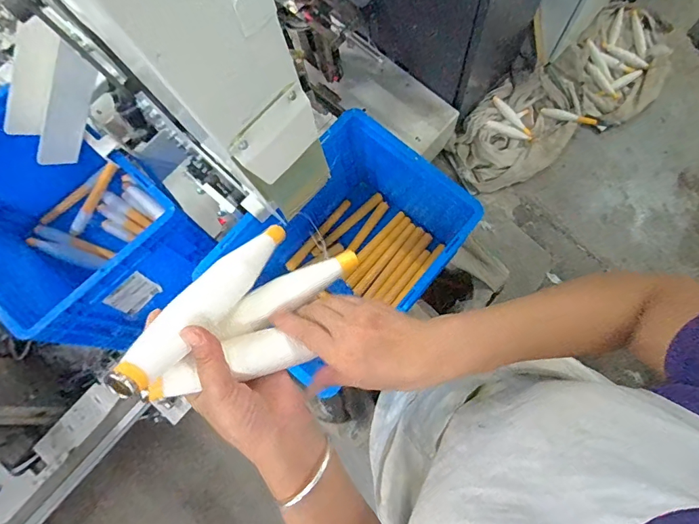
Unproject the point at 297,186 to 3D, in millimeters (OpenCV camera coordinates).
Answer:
(-83, -124, 685)

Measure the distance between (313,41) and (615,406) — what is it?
1200 mm

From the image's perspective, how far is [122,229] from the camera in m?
0.996

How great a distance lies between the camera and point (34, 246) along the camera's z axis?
3.152 ft

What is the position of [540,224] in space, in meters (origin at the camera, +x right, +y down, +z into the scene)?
(0.686, -0.135, 1.403)

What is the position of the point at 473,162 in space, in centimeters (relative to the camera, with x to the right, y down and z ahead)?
(44.6, -35.9, 143.1)

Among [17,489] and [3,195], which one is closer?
[3,195]

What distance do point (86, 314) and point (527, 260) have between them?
1263 mm

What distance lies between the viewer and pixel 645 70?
1.446 metres

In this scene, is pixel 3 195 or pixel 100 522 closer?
pixel 3 195

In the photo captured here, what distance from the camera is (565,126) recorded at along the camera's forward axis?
1.429 m

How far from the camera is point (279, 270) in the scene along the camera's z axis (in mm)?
906

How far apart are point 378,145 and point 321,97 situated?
0.743 m

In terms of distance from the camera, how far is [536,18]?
1288 mm

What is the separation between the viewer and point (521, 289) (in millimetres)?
1404

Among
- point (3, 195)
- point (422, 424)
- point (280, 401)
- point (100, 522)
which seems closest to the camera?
point (280, 401)

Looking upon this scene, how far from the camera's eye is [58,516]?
4.430 feet

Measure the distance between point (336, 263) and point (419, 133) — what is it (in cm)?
104.9

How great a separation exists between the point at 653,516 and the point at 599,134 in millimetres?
1565

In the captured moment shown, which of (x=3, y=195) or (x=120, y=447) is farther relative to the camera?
(x=120, y=447)

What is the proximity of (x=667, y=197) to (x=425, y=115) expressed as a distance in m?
0.941

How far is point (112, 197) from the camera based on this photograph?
39.46 inches

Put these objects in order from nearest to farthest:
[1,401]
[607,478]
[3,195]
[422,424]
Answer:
[607,478]
[422,424]
[3,195]
[1,401]
